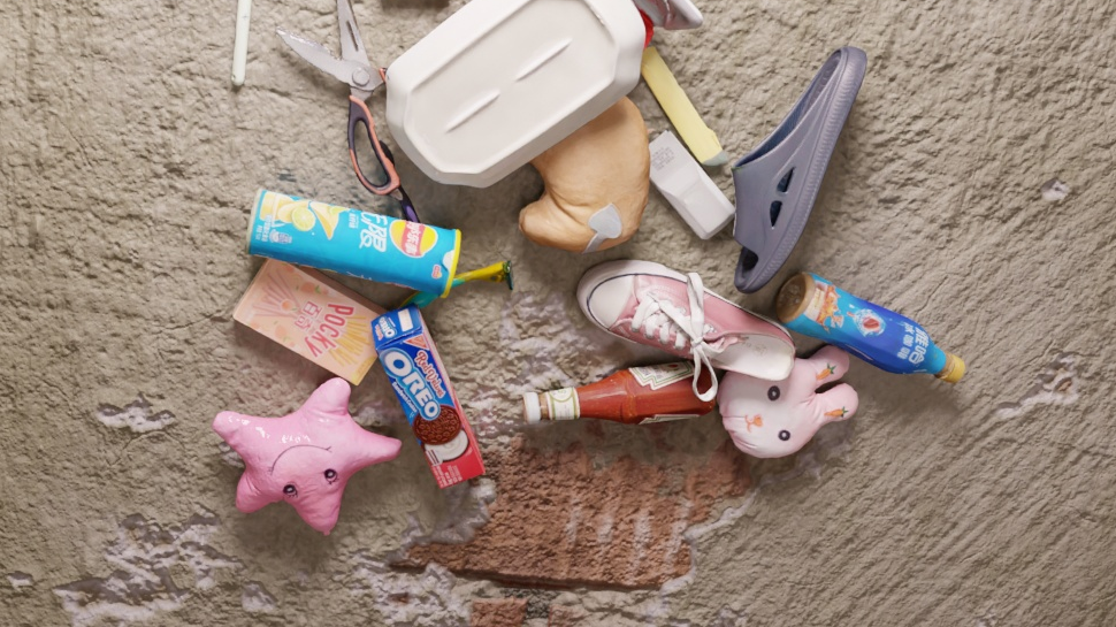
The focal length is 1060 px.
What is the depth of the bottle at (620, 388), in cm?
115.8
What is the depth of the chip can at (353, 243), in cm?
107.3
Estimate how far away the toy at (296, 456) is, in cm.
114.9
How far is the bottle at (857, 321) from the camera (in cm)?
114.9
